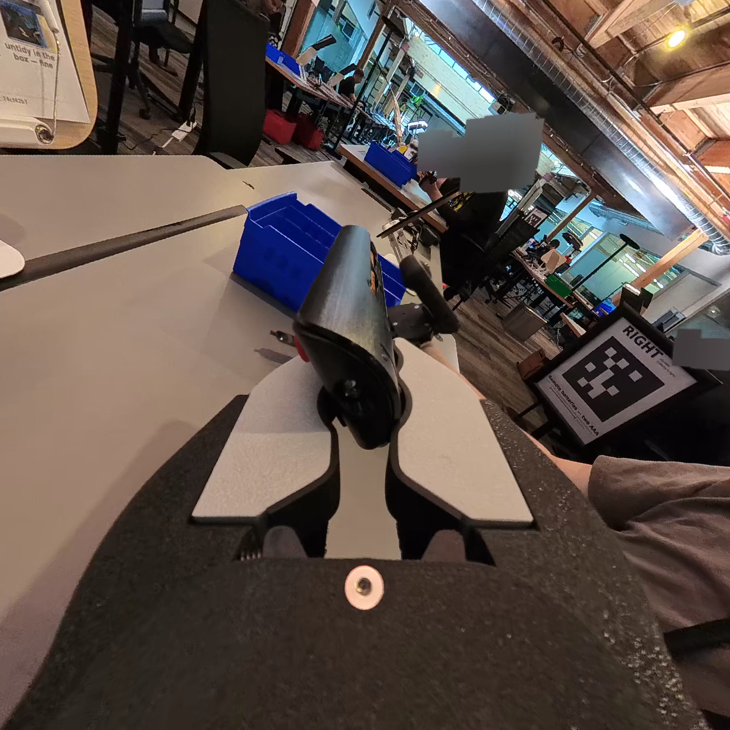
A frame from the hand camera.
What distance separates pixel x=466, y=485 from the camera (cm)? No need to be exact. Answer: Its depth is about 7 cm.
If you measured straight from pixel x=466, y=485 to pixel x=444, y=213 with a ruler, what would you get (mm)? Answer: ~2212 mm
